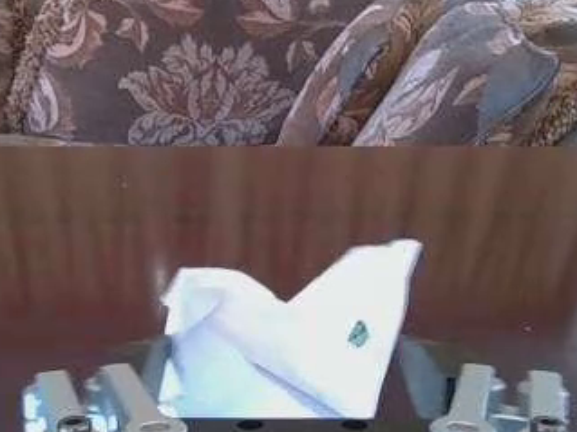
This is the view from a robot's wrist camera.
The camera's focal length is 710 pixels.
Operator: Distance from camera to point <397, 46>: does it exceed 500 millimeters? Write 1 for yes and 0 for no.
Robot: 1
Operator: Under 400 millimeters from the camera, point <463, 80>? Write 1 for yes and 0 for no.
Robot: 0
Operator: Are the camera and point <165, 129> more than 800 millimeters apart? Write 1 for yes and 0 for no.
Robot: 1
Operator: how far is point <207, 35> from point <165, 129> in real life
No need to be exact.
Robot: It comes to 179 millimeters.
